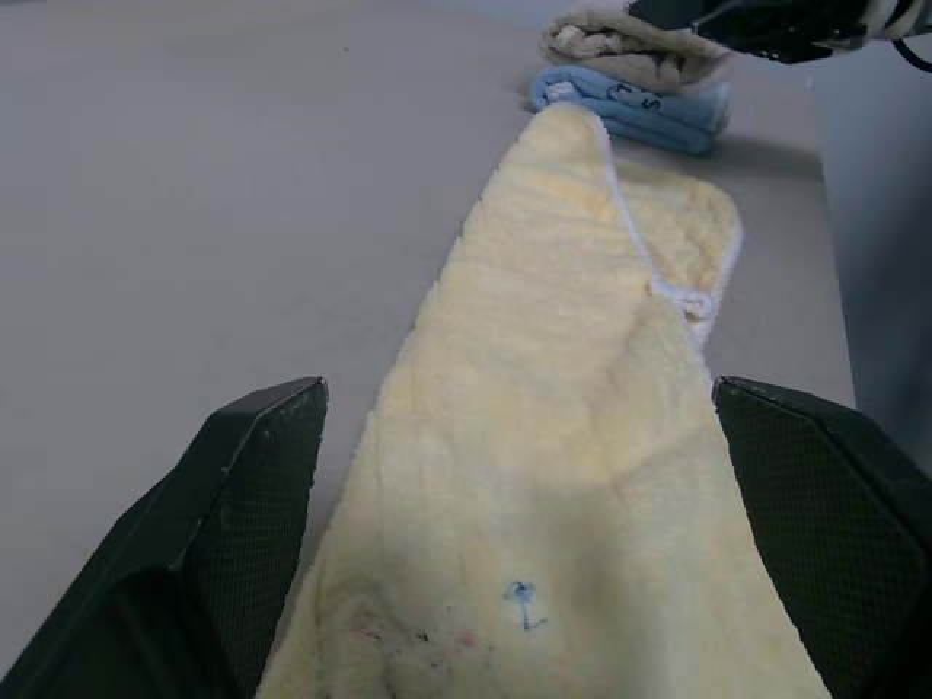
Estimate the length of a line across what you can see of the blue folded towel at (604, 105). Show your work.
Real span ≈ 15.6 cm
Edge pixels: (532, 95), (726, 122)
Span in the image = √((726 − 532)² + (122 − 95)²) = 196 px
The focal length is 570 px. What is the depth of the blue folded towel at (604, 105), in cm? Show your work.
Distance from the camera = focal length × real span ÷ span in the image = 570 × 15.6 ÷ 196 = 45.4 cm
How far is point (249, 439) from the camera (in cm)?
7.1
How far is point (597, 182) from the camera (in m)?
0.354
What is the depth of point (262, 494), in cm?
7.3
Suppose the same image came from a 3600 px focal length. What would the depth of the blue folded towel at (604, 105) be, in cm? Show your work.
Distance from the camera = focal length × real span ÷ span in the image = 3600 × 15.6 ÷ 196 = 286.5 cm
